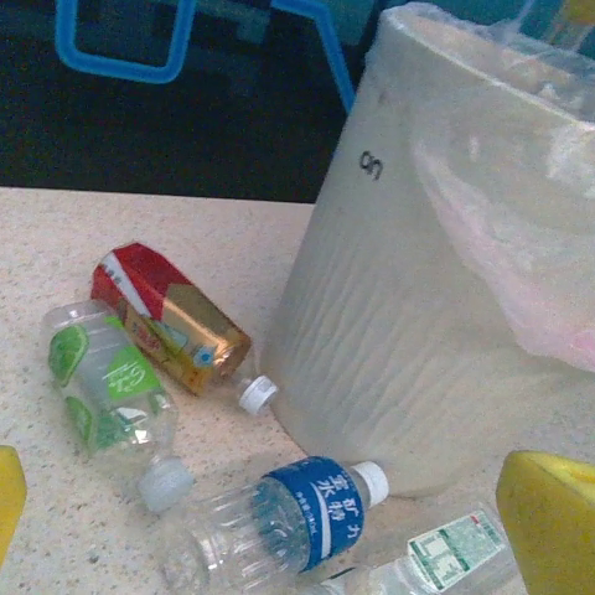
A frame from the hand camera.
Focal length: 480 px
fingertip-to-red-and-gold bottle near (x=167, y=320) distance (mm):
300
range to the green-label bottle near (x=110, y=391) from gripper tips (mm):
246
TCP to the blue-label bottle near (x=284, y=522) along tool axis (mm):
134
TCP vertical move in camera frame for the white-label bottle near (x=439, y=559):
down
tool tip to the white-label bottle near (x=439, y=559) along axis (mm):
125
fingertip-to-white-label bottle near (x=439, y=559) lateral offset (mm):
112 right
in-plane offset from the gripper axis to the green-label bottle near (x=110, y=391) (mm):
98 left, then 127 down
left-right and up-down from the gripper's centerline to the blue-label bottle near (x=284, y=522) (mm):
16 right, then 186 down
